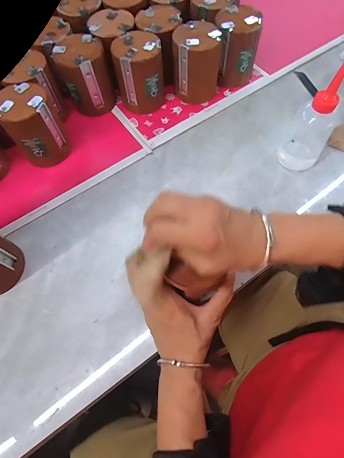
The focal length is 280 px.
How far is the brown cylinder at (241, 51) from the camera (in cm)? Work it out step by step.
Edge pixels: (238, 5), (238, 87)
Physical size ≈ 14.6 cm
Size in pixels = 87 − 5 = 82 px
Distance from the camera = focal length × physical size ÷ size in pixels = 280 × 14.6 ÷ 82 = 49.9 cm
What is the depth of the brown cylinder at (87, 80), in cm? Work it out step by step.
Edge pixels: (72, 33), (96, 116)
Physical size ≈ 14.7 cm
Size in pixels = √((96 − 72)² + (116 − 33)²) = 86 px
Distance from the camera = focal length × physical size ÷ size in pixels = 280 × 14.7 ÷ 86 = 47.9 cm
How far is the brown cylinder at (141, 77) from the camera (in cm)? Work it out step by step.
Edge pixels: (133, 30), (143, 114)
Physical size ≈ 14.5 cm
Size in pixels = √((143 − 133)² + (114 − 30)²) = 85 px
Distance from the camera = focal length × physical size ÷ size in pixels = 280 × 14.5 ÷ 85 = 47.8 cm
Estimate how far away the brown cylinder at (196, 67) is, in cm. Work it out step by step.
Edge pixels: (196, 20), (196, 104)
Physical size ≈ 14.4 cm
Size in pixels = 104 − 20 = 84 px
Distance from the camera = focal length × physical size ÷ size in pixels = 280 × 14.4 ÷ 84 = 48.0 cm
